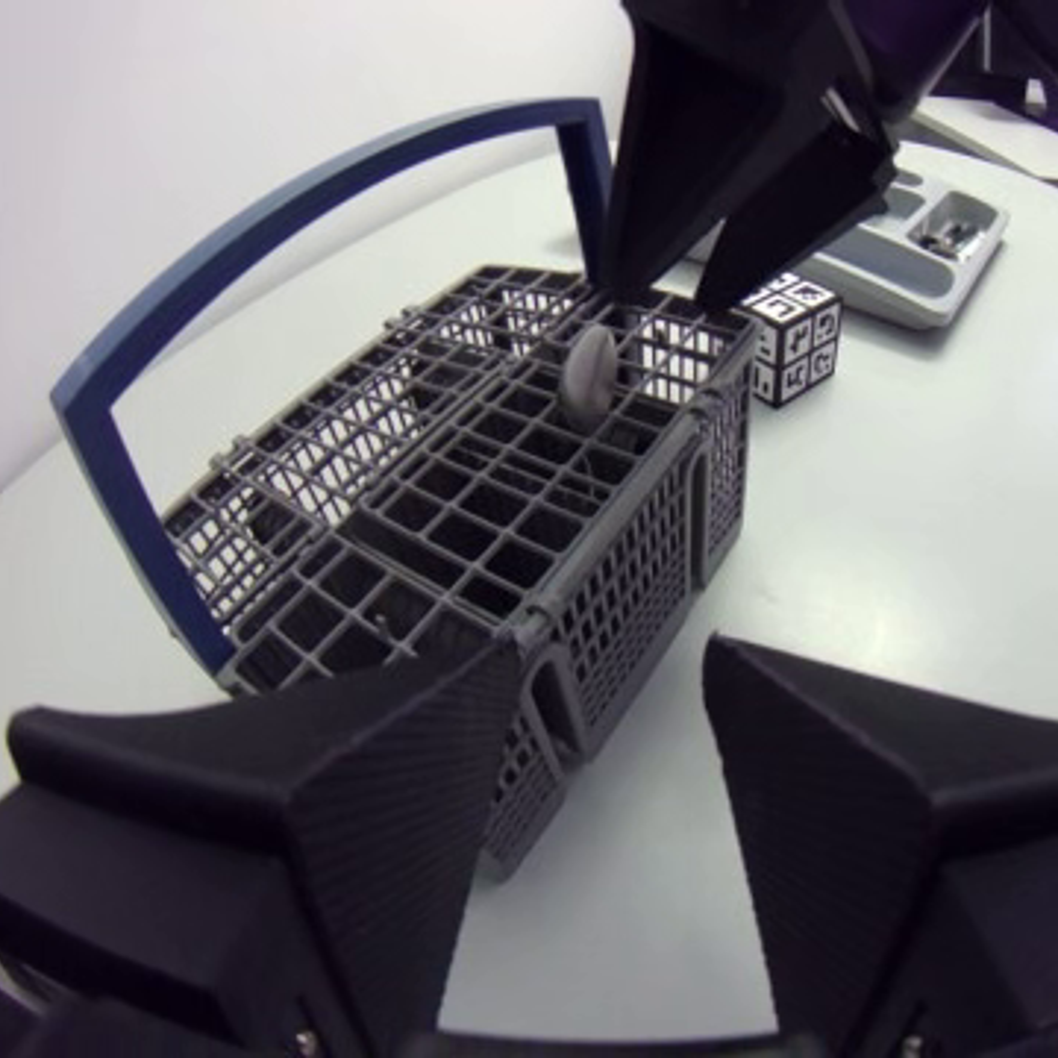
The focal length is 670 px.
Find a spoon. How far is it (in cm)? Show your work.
Pixel: (589, 360)
Opposite edges: (576, 423), (601, 323)
Size in pixels = sqrt((601 - 576)**2 + (423 - 323)**2) = 103 px
Physical size ~ 3.2 cm
Depth = focal length * physical size / size in pixels = 670 * 3.2 / 103 = 20.8 cm
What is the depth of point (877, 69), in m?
0.149
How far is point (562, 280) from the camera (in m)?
0.294
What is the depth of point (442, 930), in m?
0.073
